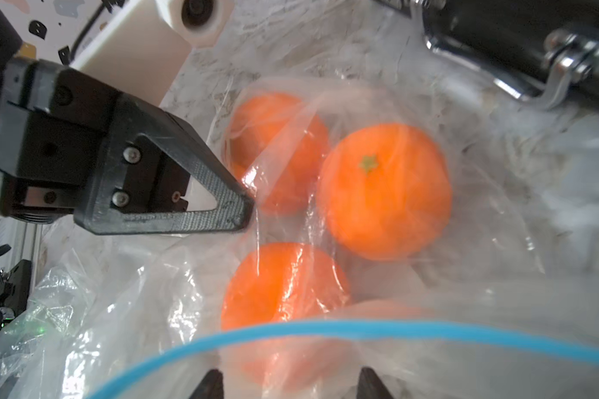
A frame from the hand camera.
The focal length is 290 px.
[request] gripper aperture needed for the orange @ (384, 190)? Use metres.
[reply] about 0.065 m
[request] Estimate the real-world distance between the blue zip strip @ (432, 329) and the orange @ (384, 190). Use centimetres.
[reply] about 7.3 cm
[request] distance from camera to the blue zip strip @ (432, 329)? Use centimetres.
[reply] about 15.1 cm
